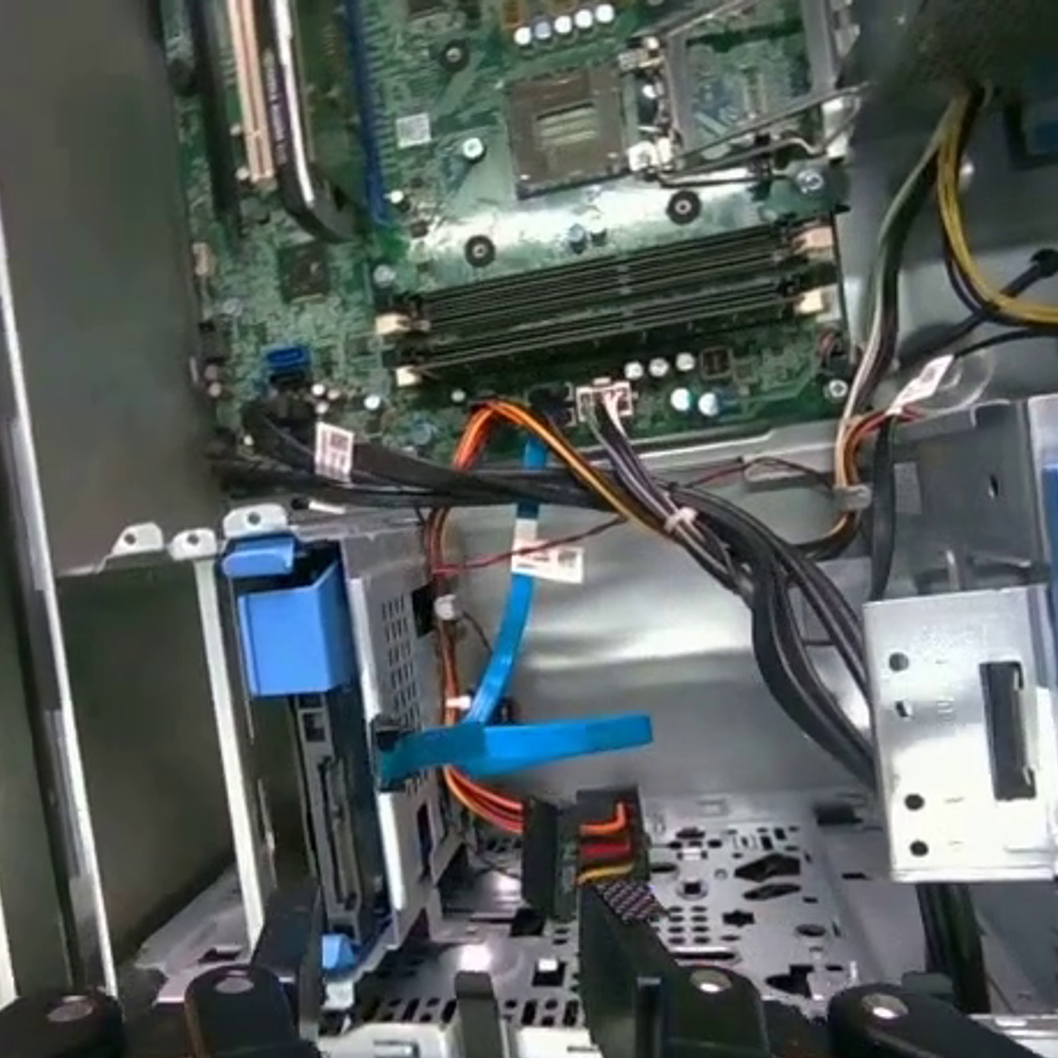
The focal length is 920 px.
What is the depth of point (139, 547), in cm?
24.1
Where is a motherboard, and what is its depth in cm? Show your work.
Pixel: (552, 206)
Edges: (192, 229), (833, 229)
Apparent size = 833 - 192 = 641 px
True size ≈ 24.4 cm
Distance = focal length × true size / apparent size = 920 × 24.4 / 641 = 35.0 cm
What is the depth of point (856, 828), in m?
0.326
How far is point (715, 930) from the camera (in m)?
0.269
